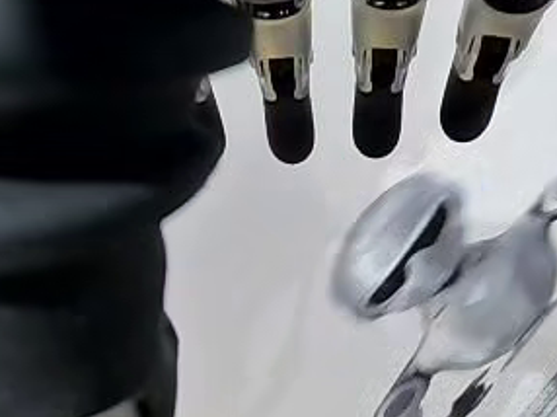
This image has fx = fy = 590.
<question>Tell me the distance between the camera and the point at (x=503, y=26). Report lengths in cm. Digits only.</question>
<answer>11.7</answer>
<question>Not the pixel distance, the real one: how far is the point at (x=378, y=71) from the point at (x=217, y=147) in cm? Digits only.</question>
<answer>9.0</answer>
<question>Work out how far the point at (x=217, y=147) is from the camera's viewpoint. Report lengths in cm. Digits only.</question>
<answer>5.8</answer>
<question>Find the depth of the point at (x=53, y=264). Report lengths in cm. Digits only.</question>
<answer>4.9</answer>
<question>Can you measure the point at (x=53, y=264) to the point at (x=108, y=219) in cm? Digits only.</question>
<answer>0.5</answer>
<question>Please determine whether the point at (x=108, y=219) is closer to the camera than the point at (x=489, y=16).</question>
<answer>yes</answer>
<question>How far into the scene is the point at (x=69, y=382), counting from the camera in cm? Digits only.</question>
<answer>5.0</answer>
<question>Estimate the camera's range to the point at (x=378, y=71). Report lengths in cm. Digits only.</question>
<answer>13.9</answer>
